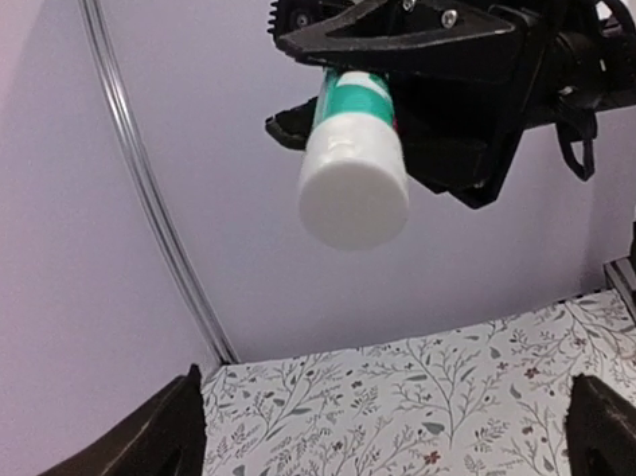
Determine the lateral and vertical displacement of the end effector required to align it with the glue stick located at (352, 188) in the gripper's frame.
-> left 0.7 cm, then up 4.4 cm
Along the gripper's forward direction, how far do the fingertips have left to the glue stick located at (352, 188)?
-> 2.0 cm
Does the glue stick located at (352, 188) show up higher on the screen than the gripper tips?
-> yes
